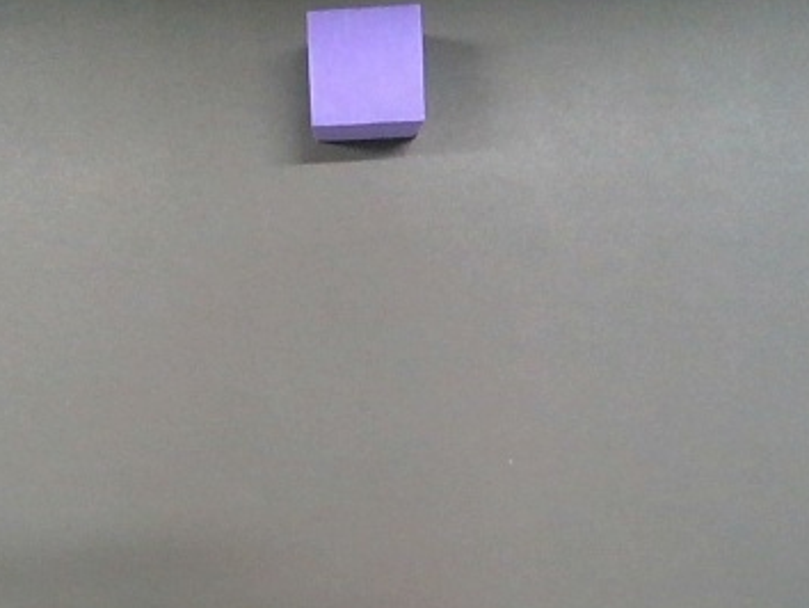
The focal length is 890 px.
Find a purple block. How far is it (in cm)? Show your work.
Pixel: (369, 92)
Edge pixels: (363, 7), (369, 137)
Apparent span = √((369 − 363)² + (137 − 7)²) = 130 px
Real span ≈ 6.7 cm
Distance from the camera = focal length × real span / apparent span = 890 × 6.7 / 130 = 45.9 cm
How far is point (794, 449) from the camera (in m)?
0.551
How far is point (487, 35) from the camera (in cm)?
52.0
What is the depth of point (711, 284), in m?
0.537
